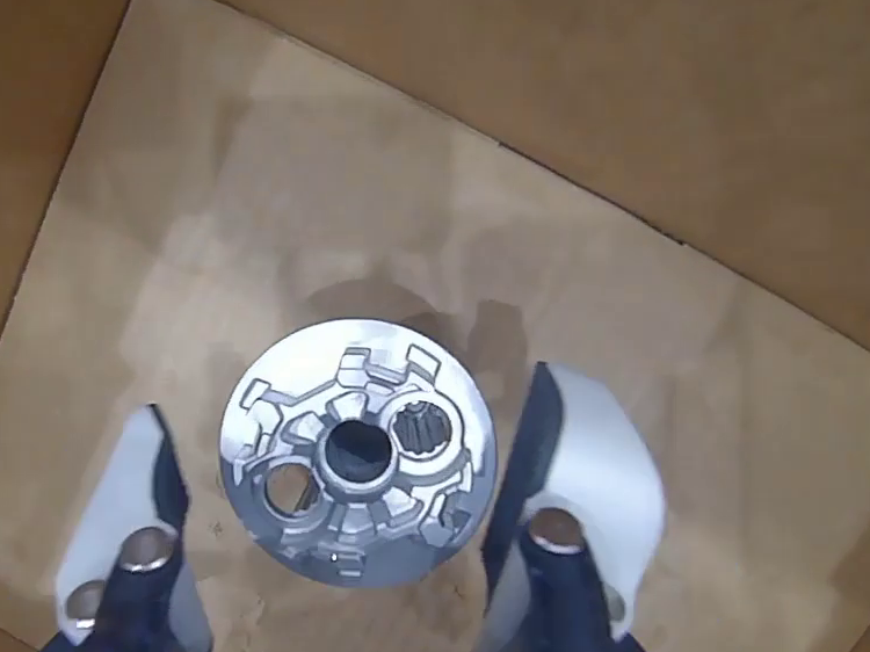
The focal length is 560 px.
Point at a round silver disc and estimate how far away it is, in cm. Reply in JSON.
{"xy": [355, 508], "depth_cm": 11.9}
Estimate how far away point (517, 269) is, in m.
0.156
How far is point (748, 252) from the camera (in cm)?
13.5
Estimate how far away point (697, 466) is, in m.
0.159
